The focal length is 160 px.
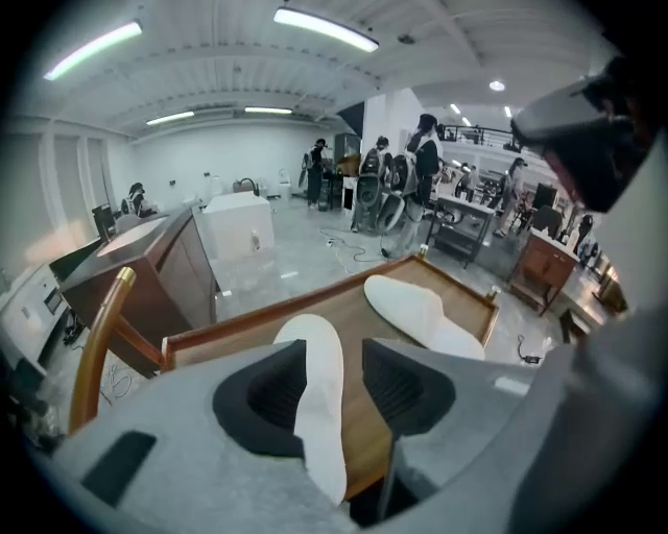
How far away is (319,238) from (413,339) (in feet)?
6.70

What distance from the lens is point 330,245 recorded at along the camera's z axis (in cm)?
197.9

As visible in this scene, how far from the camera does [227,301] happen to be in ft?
3.68

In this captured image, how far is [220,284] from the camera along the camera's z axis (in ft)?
4.22

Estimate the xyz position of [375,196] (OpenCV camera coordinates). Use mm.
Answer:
(589, -958, 2123)

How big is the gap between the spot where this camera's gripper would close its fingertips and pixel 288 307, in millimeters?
199

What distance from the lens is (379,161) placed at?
1.91 metres

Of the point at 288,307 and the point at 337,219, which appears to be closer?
the point at 288,307

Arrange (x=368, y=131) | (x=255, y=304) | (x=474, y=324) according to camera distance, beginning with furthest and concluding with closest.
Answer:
(x=368, y=131) > (x=255, y=304) > (x=474, y=324)

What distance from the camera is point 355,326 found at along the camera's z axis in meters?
0.27

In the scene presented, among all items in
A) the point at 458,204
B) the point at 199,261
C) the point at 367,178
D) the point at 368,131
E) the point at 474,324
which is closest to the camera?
the point at 474,324

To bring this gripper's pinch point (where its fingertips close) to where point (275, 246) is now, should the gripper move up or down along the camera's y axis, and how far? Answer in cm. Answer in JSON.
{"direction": "up", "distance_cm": 26.4}

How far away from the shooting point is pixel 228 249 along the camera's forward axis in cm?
162.1

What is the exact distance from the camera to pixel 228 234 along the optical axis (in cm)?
154.8

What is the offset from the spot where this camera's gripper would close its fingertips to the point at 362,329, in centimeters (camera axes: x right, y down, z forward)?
(4.2, 6.4, 15.3)

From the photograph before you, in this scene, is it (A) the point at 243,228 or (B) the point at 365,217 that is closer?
(A) the point at 243,228

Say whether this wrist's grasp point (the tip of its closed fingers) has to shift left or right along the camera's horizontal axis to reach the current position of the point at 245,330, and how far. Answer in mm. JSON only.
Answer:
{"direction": "left", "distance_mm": 160}

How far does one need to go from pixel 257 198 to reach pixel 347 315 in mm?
2105

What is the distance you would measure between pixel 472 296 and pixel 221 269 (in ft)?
6.31

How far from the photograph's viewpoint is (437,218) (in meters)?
2.18

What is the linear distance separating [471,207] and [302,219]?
267.2cm

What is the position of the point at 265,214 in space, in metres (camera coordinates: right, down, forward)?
(-0.790, -0.564, 1.688)

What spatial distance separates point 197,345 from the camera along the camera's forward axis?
0.20 metres

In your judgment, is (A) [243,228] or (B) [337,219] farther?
(B) [337,219]

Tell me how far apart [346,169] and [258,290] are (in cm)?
337.8

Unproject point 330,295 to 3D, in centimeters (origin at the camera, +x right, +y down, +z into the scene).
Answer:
(-0.8, 6.8, 32.4)

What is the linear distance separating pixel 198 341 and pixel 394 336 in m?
0.34
